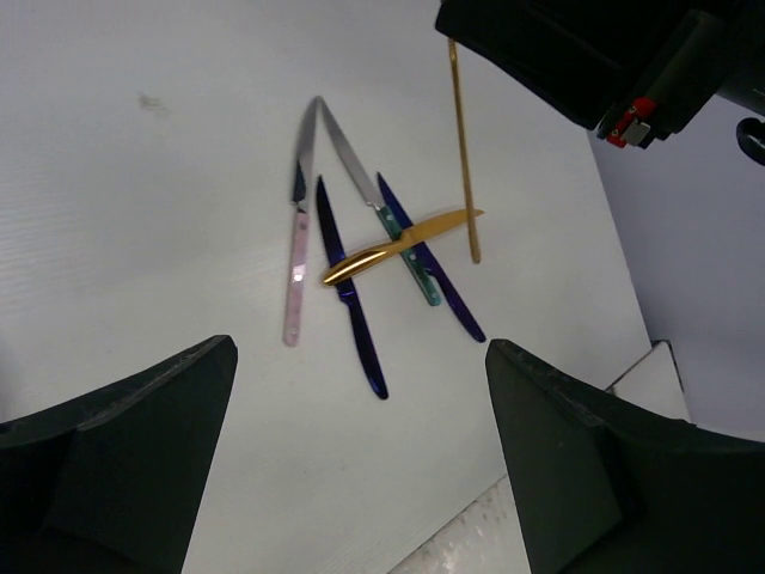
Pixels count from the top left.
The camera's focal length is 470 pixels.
If you read the image row by row starting at the top edge, which of the teal-handled knife at column 395, row 227 or the dark blue knife at column 356, row 319 comes up first?
(1) the dark blue knife
(2) the teal-handled knife
-> 2
Treating the image as a 2D array with row 0 at the bottom, is the dark blue knife at column 356, row 319 in a higher-numbered row than the teal-handled knife at column 395, row 227?
(1) yes
(2) no
-> 2
